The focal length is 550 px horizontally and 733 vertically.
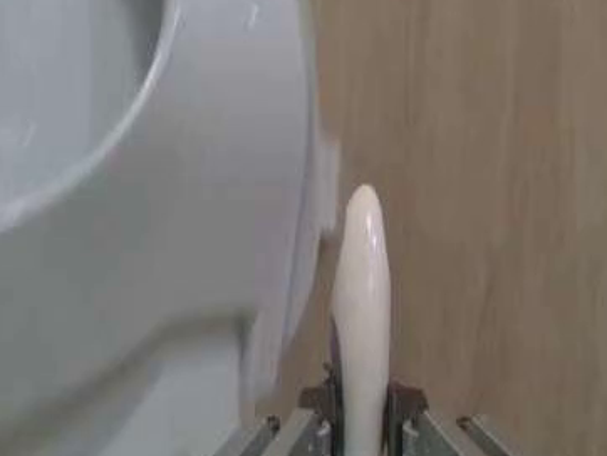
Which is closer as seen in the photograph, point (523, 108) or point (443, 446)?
point (443, 446)

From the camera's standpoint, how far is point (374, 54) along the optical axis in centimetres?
56.7

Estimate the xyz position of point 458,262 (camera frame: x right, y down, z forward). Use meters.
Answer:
(0.142, 0.024, 0.493)

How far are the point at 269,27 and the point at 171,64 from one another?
0.069 meters

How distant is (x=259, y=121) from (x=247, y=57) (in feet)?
0.087

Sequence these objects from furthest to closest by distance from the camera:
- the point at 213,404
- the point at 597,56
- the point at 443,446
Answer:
the point at 597,56 → the point at 213,404 → the point at 443,446

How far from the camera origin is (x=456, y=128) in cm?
49.4

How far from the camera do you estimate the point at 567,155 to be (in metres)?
0.430

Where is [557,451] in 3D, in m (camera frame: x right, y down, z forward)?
(0.209, 0.139, 0.436)

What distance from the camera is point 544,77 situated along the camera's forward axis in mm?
442

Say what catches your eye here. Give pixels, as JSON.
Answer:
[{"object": "raised white seat", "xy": [51, 160]}, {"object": "white brush handle", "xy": [361, 295]}]

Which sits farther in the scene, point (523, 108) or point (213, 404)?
point (523, 108)

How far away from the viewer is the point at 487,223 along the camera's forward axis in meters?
0.475

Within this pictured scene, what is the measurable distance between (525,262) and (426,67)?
16.6 centimetres

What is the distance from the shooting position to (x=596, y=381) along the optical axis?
41.6cm

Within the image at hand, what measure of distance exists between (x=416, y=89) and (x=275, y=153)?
25.3cm

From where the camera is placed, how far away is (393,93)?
538 millimetres

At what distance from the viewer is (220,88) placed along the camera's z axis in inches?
11.30
